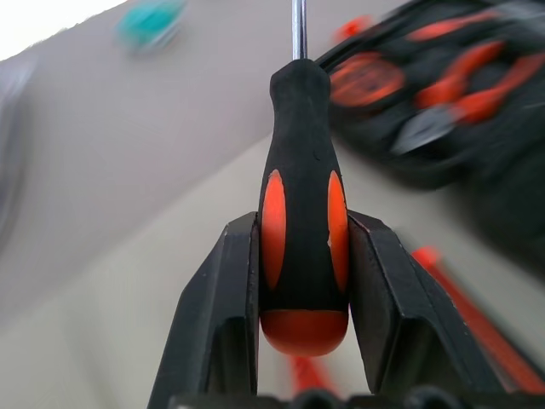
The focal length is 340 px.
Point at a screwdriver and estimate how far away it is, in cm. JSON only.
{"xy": [301, 219], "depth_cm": 7.9}
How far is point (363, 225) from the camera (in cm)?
7.8
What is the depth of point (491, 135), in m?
0.20
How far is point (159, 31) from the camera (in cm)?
38.6
